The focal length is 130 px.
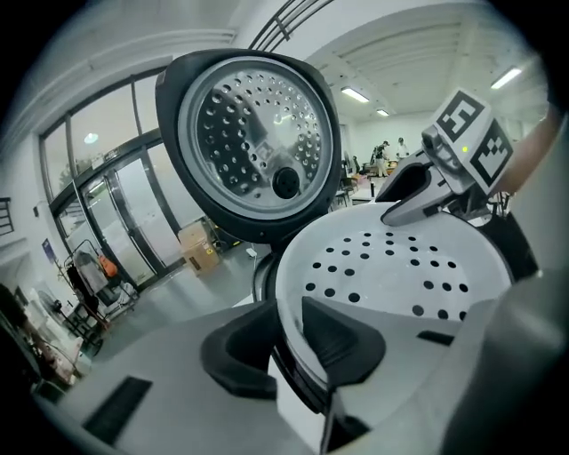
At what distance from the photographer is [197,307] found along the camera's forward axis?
137.3 centimetres

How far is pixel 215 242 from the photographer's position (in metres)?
2.505

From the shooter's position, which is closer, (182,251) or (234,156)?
(234,156)

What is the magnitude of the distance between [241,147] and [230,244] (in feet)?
8.452

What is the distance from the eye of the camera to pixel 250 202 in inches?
6.15

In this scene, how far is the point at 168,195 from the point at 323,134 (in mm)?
3079

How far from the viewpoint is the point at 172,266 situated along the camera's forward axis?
2.279 metres

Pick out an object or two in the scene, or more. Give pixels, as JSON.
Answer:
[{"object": "tray", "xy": [391, 275]}]

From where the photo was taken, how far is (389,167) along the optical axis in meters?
4.237

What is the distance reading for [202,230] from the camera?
215.0cm

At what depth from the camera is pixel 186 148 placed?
0.354 ft

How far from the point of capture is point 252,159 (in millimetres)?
136

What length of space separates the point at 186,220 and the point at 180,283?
4.119 feet

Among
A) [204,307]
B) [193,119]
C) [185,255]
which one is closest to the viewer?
[193,119]

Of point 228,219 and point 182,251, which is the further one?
point 182,251

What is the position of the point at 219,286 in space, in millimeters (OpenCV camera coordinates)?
(-925, 768, 1622)

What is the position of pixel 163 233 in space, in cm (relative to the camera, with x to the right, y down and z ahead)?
(-249.1, 6.5, 211.8)

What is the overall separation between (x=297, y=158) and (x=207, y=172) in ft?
0.368
